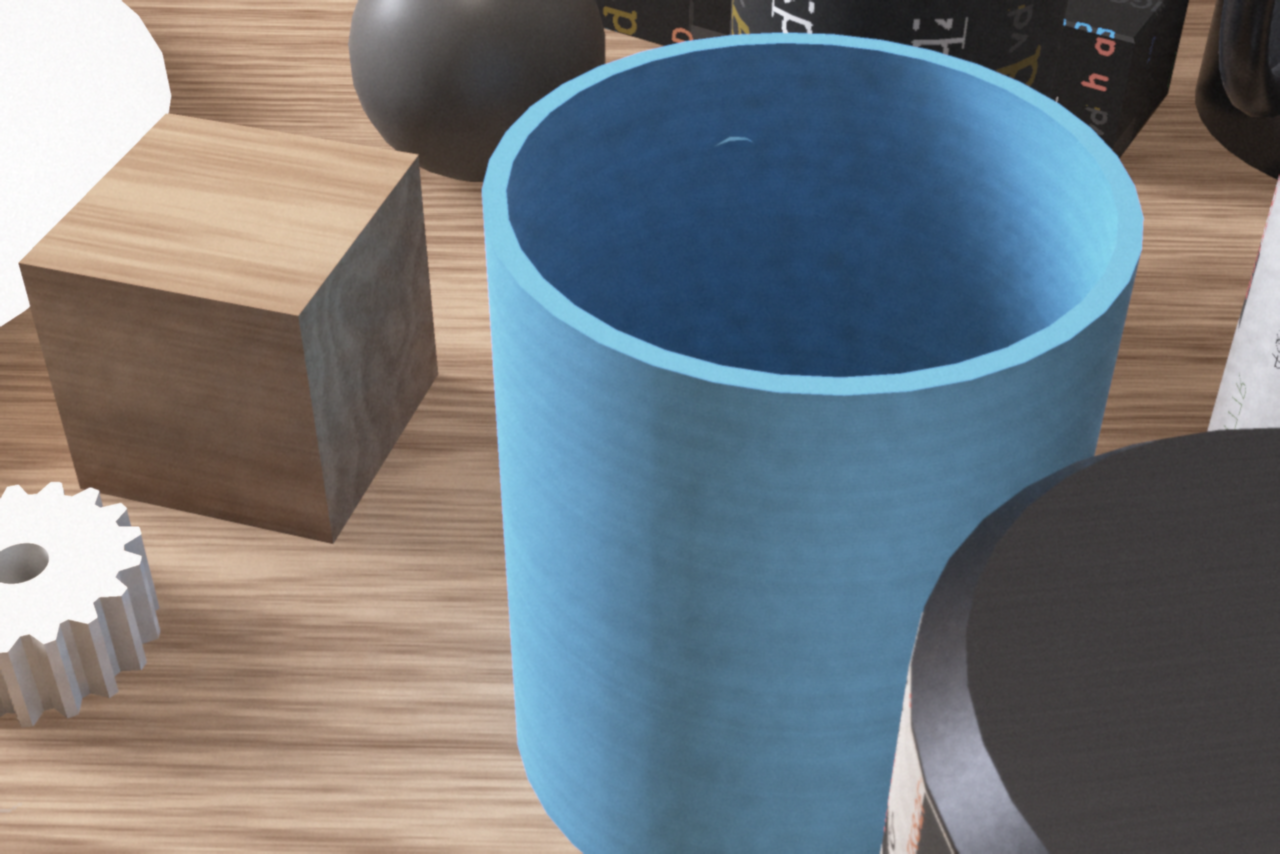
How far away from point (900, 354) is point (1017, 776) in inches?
5.79

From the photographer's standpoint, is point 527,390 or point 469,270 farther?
point 469,270

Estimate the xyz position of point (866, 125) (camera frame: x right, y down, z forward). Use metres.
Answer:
(0.033, -0.044, 0.252)

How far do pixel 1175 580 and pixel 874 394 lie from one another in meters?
0.046

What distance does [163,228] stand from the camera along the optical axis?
0.294 metres

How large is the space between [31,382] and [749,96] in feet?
0.553

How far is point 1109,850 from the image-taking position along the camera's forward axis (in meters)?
0.127

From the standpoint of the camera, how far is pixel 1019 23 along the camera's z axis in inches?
11.32

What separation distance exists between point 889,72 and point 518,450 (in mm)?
77

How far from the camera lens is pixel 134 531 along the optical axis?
0.937 ft

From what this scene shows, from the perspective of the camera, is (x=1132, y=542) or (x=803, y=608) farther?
(x=803, y=608)

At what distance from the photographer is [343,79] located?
43.5cm

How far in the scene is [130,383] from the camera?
297 millimetres

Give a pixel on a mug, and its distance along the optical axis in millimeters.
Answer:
[756, 499], 197 millimeters

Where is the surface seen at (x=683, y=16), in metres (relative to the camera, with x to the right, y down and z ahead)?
(0.011, -0.103, 0.439)

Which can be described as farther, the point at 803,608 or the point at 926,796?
the point at 803,608

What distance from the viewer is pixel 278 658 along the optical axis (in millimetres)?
288

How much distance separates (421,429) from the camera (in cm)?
33.2
